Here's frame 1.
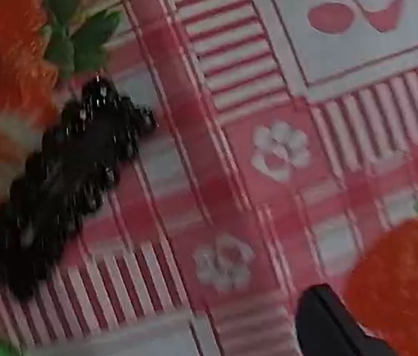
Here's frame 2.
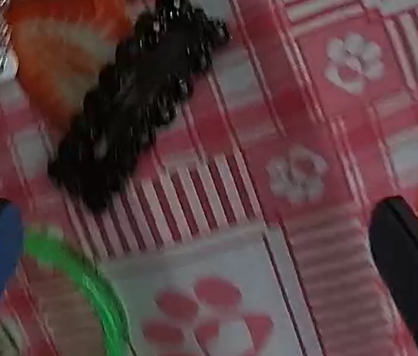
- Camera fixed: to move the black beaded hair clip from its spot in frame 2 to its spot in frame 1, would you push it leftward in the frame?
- Yes
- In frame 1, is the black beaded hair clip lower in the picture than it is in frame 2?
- Yes
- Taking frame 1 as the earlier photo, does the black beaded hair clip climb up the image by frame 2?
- Yes
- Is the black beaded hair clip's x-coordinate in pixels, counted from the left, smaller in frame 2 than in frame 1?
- No
